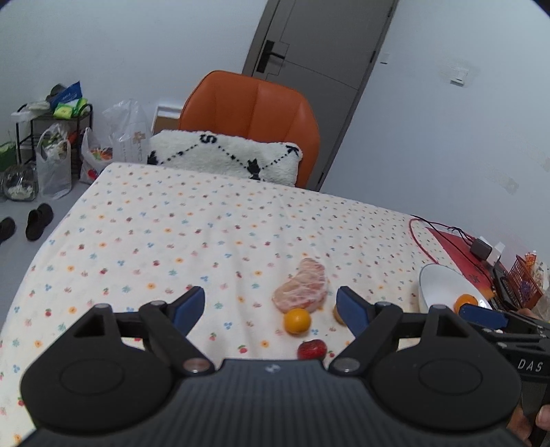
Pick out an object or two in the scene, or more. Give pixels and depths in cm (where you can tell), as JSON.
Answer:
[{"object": "rack", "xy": [48, 116]}, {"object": "strawberry", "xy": [311, 349], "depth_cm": 19.7}, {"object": "white bowl", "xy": [440, 285], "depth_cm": 34.3}, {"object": "white cushion", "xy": [227, 154], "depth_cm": 69.3}, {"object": "orange chair", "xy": [251, 106], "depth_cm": 79.4}]

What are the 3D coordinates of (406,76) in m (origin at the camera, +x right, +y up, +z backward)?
(0.839, 0.953, -1.212)

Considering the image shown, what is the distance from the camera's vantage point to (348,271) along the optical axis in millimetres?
330

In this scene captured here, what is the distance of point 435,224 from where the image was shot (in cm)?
64.5

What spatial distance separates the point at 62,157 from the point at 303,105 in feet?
4.491

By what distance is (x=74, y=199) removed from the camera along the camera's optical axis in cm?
125.2

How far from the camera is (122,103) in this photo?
1.192 metres

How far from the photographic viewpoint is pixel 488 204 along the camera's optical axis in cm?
75.4

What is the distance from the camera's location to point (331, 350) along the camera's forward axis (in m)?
0.222

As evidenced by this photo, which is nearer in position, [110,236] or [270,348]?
[270,348]

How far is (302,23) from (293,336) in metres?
1.816

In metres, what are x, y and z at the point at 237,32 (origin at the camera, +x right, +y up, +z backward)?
(-0.224, 1.266, -1.268)

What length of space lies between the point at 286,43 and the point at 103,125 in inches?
54.82

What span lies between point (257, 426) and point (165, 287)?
206 mm

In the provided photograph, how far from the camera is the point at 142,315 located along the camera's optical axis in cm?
8.5

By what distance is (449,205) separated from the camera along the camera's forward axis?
0.960 meters

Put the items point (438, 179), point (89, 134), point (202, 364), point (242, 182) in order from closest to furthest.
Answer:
1. point (202, 364)
2. point (242, 182)
3. point (438, 179)
4. point (89, 134)

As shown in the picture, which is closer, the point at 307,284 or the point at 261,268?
the point at 307,284
